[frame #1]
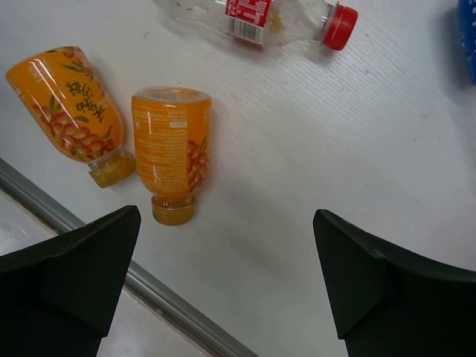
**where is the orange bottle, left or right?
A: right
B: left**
B

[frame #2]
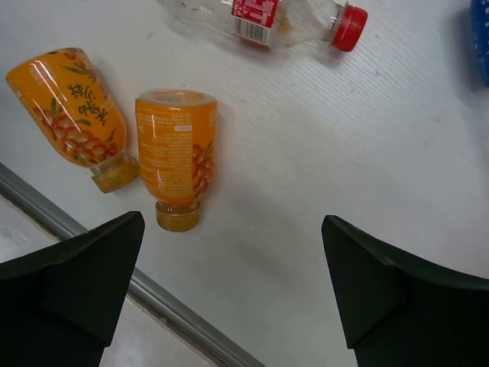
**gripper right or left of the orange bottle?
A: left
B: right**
B

